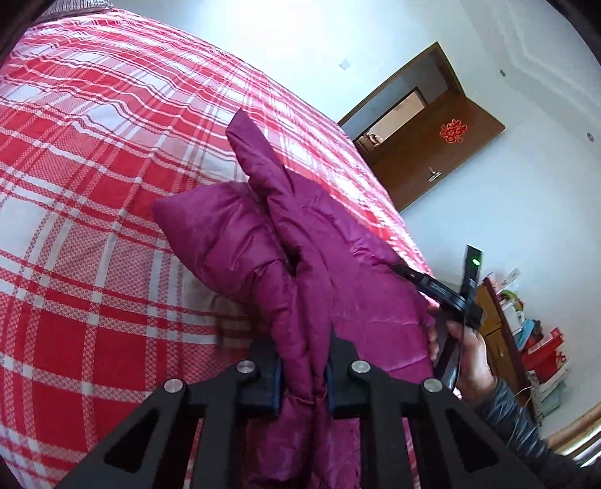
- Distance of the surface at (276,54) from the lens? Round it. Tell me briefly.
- Looks like 1.6 metres.
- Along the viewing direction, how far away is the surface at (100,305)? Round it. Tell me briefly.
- The depth is 0.1 metres.
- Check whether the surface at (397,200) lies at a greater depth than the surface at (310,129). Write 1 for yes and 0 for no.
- 1
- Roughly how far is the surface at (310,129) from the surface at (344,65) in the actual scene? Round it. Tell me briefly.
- Looks like 1.7 metres.
